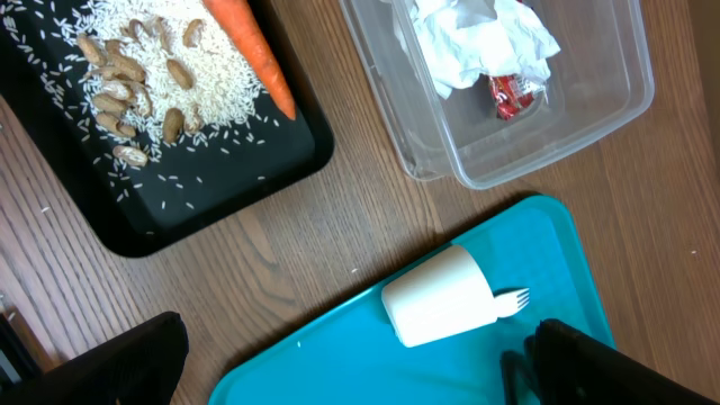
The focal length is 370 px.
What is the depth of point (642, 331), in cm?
46.3
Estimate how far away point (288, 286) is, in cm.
34.0
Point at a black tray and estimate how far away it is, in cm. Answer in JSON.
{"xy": [136, 226], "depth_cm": 29.8}
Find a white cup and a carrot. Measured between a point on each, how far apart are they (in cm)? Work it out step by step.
White cup: pixel (439, 302), depth ≈ 32.0 cm
Carrot: pixel (251, 41), depth ≈ 28.0 cm
Offset in the image plane ≈ 26.1 cm
Depth offset = 32.0 - 28.0 = 4.0 cm
Distance = sqrt(offset in the image plane^2 + depth offset^2) = sqrt(26.1^2 + 4.0^2) = 26.4 cm
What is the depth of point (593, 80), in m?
0.324
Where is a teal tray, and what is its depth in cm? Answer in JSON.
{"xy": [341, 363], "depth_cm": 36.0}
